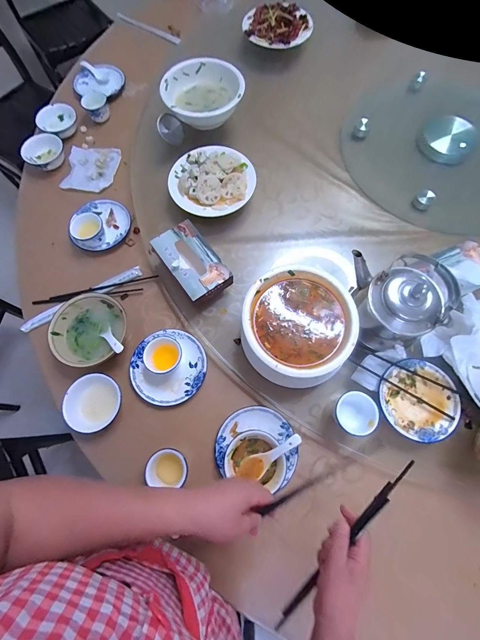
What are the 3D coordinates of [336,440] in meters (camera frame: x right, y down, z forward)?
(0.196, 0.245, 0.575)

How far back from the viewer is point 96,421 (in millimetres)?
556

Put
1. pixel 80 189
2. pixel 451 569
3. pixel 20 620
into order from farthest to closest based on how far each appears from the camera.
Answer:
pixel 80 189 → pixel 451 569 → pixel 20 620

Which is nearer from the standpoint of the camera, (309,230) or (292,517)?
(292,517)

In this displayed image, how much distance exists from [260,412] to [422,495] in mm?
384

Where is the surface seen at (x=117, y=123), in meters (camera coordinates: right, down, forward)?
(-0.375, -0.599, 0.865)

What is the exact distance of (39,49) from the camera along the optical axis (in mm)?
1533

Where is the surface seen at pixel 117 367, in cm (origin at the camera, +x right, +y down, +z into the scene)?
(-27.1, 10.4, 62.3)

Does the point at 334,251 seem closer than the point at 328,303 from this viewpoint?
No

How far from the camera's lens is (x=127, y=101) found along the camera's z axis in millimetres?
869

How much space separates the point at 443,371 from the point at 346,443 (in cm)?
24.1

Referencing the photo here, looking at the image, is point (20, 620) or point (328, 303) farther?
point (328, 303)

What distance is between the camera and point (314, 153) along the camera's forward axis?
2.767 ft

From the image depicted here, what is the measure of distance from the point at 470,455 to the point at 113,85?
1.385m

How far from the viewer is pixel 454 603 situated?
0.510 metres

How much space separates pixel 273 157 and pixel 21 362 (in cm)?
147.0

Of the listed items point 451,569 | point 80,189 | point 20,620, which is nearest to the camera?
point 20,620

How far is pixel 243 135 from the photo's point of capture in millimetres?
884

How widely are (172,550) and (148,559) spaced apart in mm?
44

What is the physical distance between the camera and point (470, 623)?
0.492 m

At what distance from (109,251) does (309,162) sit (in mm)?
612

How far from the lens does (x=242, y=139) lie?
86.8cm

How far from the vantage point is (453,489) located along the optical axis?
57.4cm
